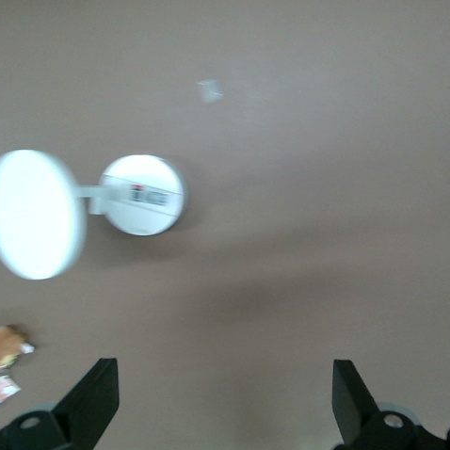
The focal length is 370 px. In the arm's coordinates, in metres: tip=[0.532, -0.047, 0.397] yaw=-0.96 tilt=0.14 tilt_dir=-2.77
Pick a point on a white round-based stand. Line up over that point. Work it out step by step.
White round-based stand: pixel (34, 211)
Spot straight below the gripper: (251, 212)
Offset right in the image ≈ -0.183 m
Offset up in the image ≈ 0.047 m
Image right, in the arm's axes = (cos(yaw), sin(yaw)) = (cos(-0.96), sin(-0.96)) = (0.574, -0.819)
Image up, in the arm's axes = (-sin(yaw), cos(yaw)) = (0.819, 0.574)
Move = offset right * image right + offset up * image up = -0.183 * (0.574, -0.819) + 0.047 * (0.819, 0.574) = (-0.067, 0.177) m
Goal = tip + move = (0.532, -0.047) + (-0.067, 0.177) = (0.465, 0.130) m
Length of the move = sqrt((-0.067)^2 + 0.177^2) = 0.189 m
Lined up already (within 0.02 m)? 0.189 >= 0.02, so no
